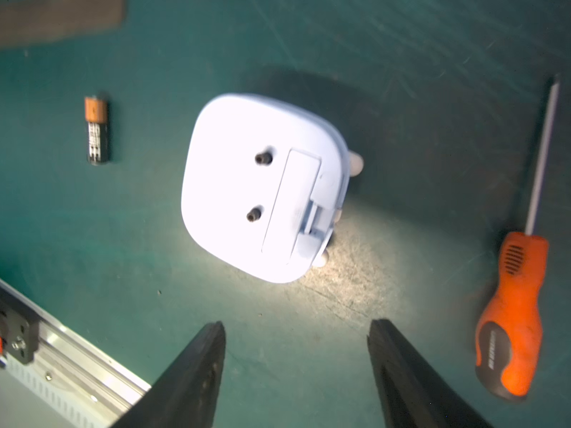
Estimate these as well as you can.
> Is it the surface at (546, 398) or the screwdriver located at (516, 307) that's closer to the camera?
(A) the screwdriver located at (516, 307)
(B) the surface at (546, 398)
A
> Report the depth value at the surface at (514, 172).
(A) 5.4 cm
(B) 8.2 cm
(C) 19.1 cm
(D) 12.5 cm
D
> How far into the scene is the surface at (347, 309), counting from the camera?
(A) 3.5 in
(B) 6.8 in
B
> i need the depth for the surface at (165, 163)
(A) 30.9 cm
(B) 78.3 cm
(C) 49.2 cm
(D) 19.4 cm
D
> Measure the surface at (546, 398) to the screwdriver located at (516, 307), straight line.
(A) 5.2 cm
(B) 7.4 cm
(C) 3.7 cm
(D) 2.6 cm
B
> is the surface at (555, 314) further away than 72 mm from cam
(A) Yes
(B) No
A
